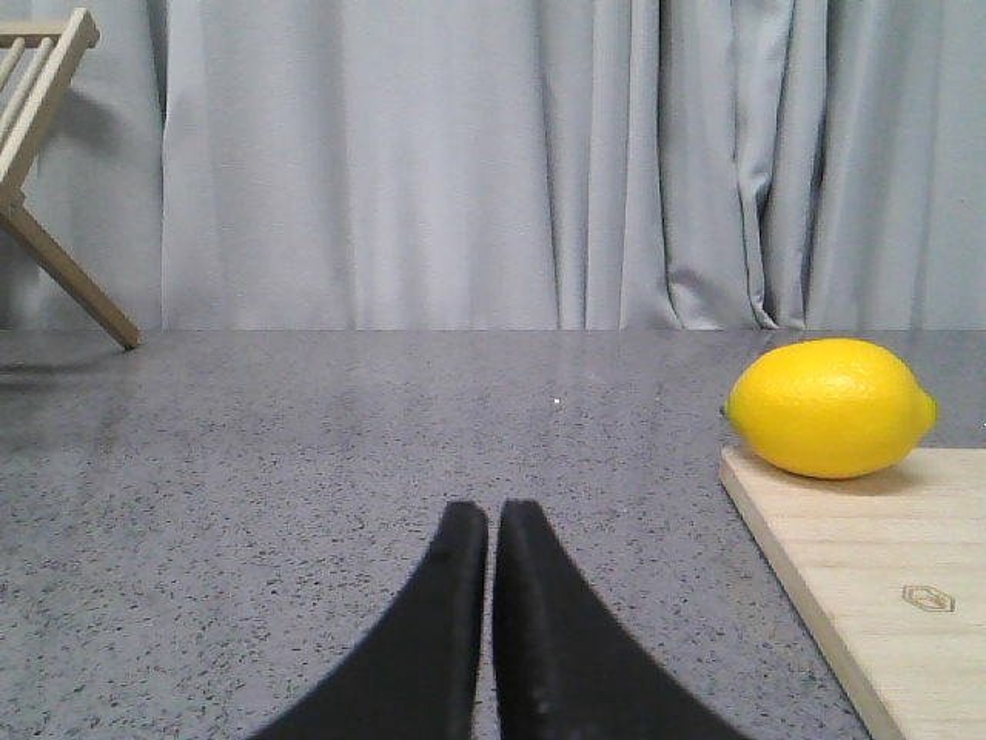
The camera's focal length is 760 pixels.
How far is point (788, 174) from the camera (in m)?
0.672
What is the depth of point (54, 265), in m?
0.544
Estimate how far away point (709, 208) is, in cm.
68.1
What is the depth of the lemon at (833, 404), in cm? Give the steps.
True size ≈ 7.3 cm
Edges: (774, 464), (888, 350)
Size in pixels = √((888 - 774)² + (464 - 350)²) = 161 px
Depth = focal length · true size / size in pixels = 760 · 7.3 / 161 = 34.5 cm
